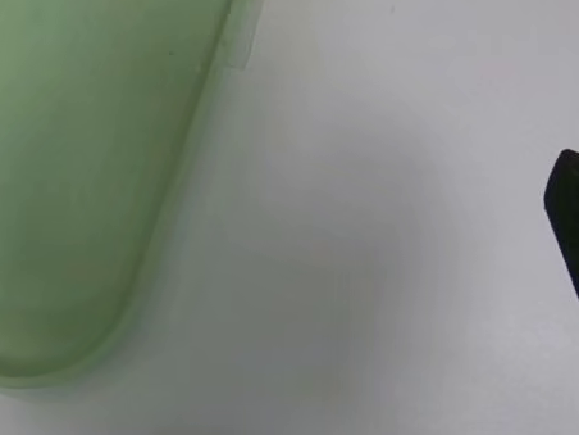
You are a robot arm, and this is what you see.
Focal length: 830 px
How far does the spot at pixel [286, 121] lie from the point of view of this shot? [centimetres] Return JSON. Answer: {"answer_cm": 25}
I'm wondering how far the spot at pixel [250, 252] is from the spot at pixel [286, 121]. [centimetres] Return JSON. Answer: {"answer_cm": 4}
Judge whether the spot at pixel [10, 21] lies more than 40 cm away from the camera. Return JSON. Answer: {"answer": false}
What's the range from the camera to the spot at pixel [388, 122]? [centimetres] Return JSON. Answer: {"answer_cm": 25}
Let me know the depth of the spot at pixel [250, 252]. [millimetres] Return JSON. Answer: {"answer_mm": 240}
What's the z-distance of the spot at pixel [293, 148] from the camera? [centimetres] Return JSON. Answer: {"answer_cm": 25}
